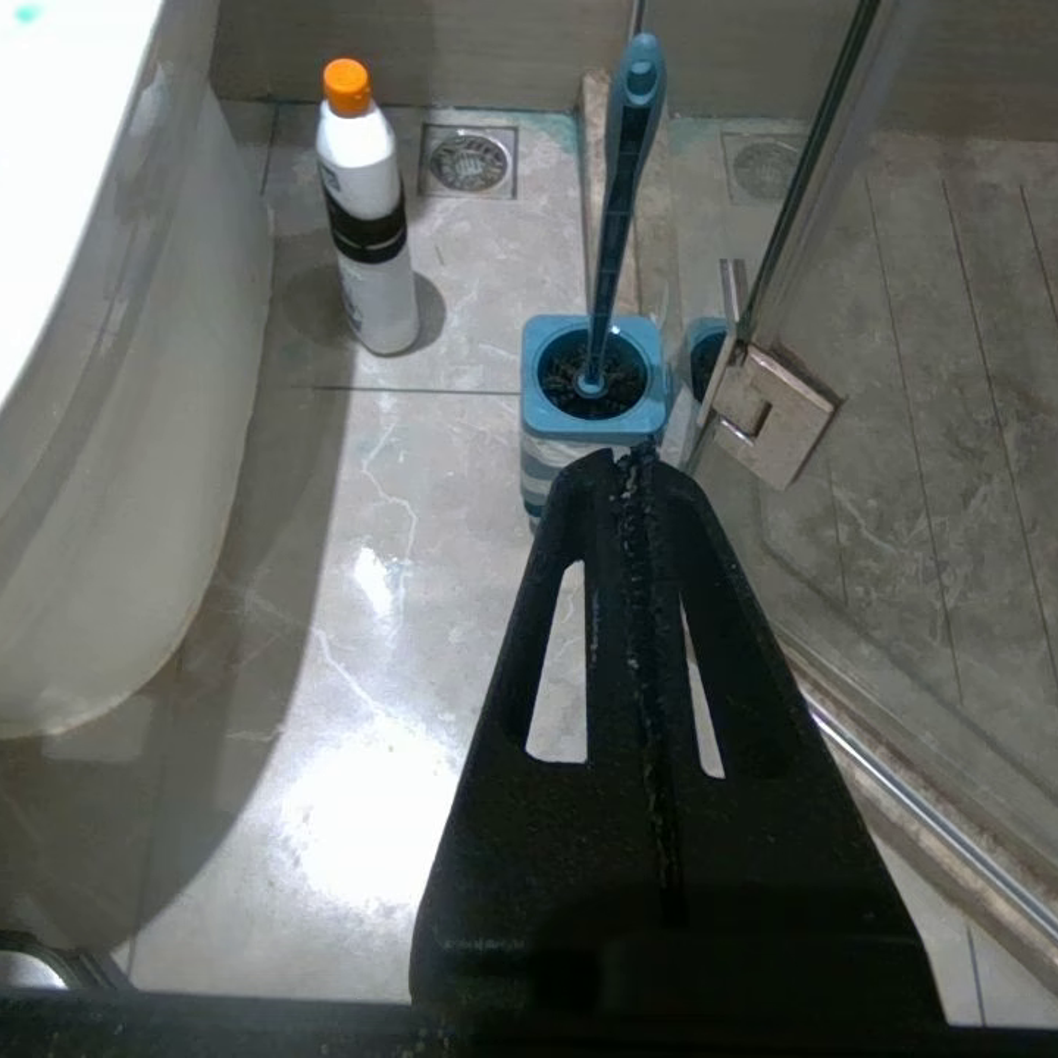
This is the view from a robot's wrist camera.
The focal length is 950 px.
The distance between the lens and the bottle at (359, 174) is 660 mm.
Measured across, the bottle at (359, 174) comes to 55 mm.
